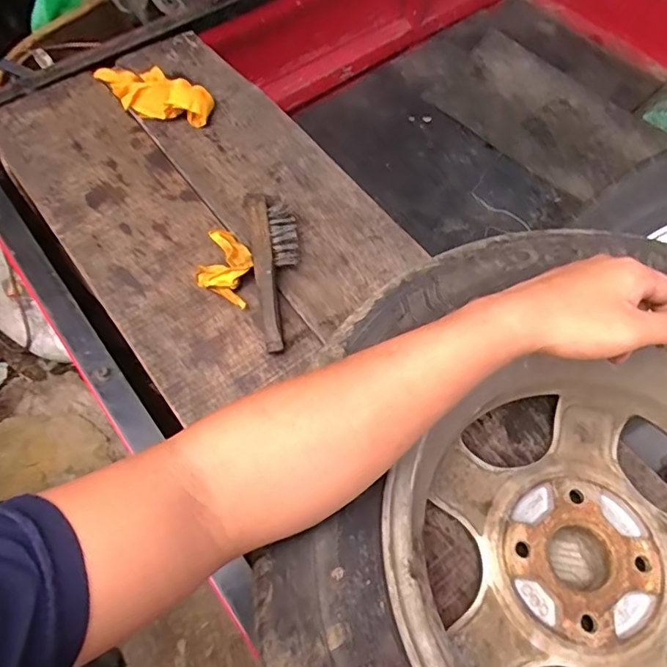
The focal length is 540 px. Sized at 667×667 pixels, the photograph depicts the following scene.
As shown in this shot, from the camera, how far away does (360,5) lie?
1.16 metres

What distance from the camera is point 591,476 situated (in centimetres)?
48.9

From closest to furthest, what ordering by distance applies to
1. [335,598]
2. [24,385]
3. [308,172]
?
1. [335,598]
2. [308,172]
3. [24,385]

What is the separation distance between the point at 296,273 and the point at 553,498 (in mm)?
356

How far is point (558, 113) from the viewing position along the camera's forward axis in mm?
1184

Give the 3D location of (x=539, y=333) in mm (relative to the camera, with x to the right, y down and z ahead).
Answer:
(127, 0, 334)

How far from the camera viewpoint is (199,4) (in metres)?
0.93

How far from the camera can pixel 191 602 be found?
1.25m

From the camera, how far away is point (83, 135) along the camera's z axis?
71.9cm

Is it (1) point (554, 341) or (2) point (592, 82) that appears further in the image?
(2) point (592, 82)

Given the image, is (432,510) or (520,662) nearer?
(520,662)

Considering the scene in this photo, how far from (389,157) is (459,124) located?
0.17 metres

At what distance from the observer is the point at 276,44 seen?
1096 mm

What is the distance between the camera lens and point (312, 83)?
1.23 meters

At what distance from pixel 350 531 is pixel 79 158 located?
598 millimetres

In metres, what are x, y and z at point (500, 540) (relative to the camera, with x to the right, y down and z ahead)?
(0.143, 0.177, 0.463)

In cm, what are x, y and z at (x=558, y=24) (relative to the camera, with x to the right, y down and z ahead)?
(54.9, -75.3, 131.9)

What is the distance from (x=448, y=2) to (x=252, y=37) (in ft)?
1.89

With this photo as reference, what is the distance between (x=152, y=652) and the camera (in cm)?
121.1

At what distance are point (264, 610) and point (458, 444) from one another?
0.785 feet

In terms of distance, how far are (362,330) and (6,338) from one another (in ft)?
4.46

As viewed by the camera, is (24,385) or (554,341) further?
(24,385)

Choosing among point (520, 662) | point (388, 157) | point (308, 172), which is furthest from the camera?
point (388, 157)
